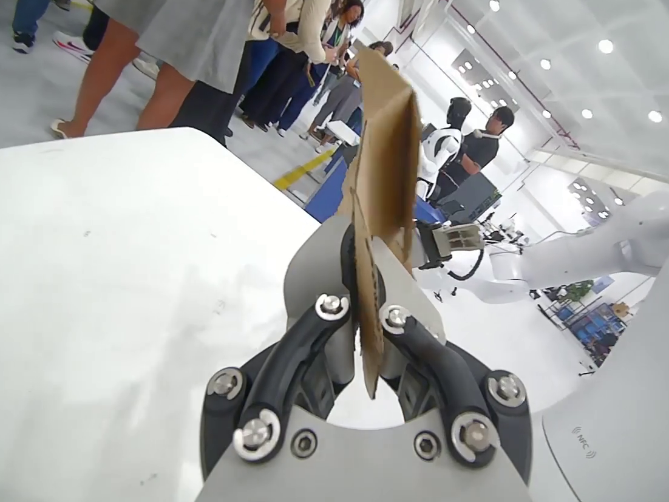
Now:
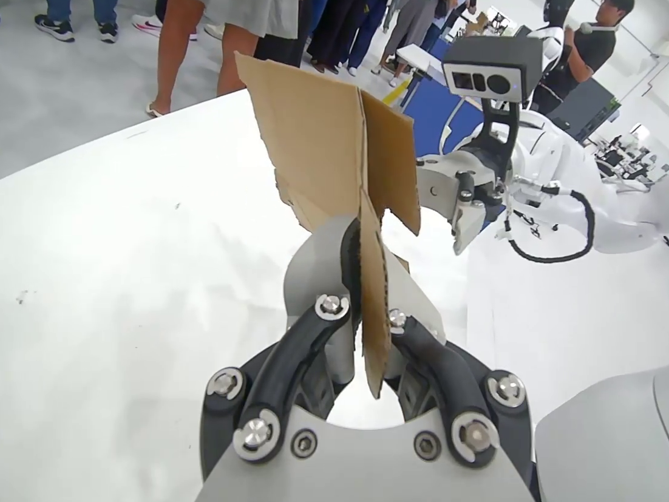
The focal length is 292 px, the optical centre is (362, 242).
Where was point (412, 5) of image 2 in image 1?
[341, 88]
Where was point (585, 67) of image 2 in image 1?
[474, 164]
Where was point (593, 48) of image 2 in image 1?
[482, 150]
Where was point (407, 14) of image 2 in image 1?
[336, 95]
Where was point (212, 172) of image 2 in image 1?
[135, 203]
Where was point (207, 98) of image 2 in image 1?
[126, 129]
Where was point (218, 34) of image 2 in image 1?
[148, 71]
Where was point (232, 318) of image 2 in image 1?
[143, 362]
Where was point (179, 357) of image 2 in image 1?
[75, 404]
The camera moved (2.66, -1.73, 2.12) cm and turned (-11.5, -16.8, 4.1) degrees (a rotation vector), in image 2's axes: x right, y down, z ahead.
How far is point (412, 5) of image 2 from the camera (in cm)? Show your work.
In image 1: (341, 88)
Lens distortion: too large to triangulate
Estimated depth ~ 300.0 cm
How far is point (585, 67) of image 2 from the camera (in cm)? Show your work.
In image 1: (474, 164)
Lens distortion: too large to triangulate
Estimated depth ~ 191.6 cm
